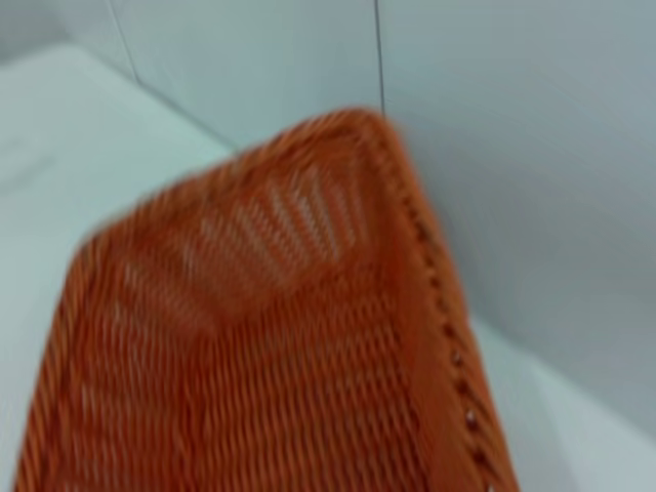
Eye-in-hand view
Camera distance of the spot at pixel (x=573, y=340) in cm? 35.3 centimeters
farther from camera: the spot at pixel (x=486, y=280) or the spot at pixel (x=531, y=96)? the spot at pixel (x=486, y=280)
From this vantage point, how far off is the spot at pixel (x=498, y=228) in cm? 35.5 centimeters
How far is the spot at pixel (x=542, y=457) from the spot at pixel (x=78, y=67) in cm? 70.8 centimeters
How far away from the viewer does the spot at pixel (x=563, y=470) sit in cm? 35.1 centimeters
distance camera the spot at pixel (x=542, y=457)
(in cm) 35.9 centimeters
